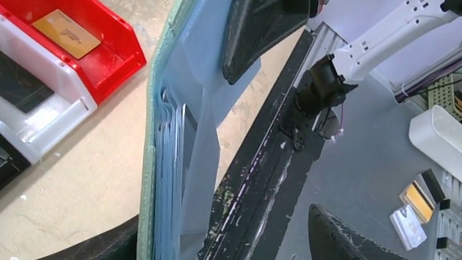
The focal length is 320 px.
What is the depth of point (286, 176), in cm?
62.8
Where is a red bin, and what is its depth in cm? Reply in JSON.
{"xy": [115, 45], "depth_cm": 53.3}
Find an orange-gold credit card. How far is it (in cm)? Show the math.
Position in the image: (66, 33)
Opposite edges: (44, 16), (90, 51)
Size in pixels = sqrt((90 - 44)**2 + (51 - 16)**2) = 58 px
Real size ~ 8.9 cm
Depth = focal length * real size / size in pixels = 320 * 8.9 / 58 = 49.1 cm
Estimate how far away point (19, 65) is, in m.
0.47
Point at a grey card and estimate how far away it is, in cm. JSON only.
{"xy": [188, 143], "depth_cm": 12.2}
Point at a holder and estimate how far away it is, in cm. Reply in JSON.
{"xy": [176, 163], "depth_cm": 10.8}
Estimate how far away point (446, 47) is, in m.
0.79
